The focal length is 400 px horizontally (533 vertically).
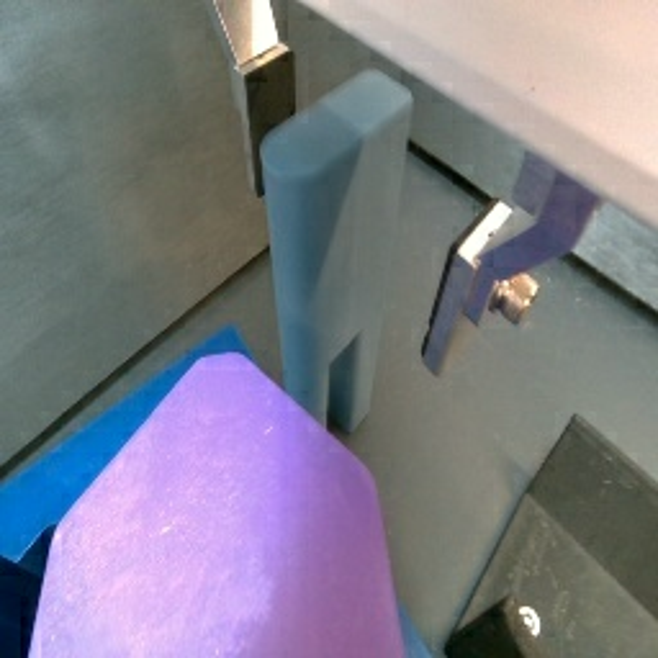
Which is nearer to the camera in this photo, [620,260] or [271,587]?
[271,587]

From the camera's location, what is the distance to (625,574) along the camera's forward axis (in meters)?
0.193

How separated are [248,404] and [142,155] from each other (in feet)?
0.729

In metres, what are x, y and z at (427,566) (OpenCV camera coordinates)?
(0.054, 0.090, 0.205)

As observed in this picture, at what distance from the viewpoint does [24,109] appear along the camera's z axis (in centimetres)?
21.9

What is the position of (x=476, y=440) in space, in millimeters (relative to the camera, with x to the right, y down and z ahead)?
(92, 48, 237)

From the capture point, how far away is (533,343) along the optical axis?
0.883ft

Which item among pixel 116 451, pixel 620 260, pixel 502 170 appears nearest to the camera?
pixel 116 451

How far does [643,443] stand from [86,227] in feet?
1.129

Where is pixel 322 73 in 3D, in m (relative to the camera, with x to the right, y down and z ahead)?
(0.001, -0.154, 0.317)

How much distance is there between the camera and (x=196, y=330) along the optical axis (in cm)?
27.2

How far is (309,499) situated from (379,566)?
0.044ft

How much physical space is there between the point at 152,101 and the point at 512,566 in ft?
0.942

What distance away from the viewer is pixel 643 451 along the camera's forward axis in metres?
0.234

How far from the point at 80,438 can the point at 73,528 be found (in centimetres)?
13.7

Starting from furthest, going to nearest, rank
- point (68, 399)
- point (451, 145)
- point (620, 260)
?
point (451, 145)
point (620, 260)
point (68, 399)

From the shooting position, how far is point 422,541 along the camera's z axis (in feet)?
0.690

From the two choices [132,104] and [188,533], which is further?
[132,104]

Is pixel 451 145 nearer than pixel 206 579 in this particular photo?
No

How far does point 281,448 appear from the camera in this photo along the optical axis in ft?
0.233

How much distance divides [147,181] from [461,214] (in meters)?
0.236

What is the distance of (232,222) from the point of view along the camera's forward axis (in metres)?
0.284

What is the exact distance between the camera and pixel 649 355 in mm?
265
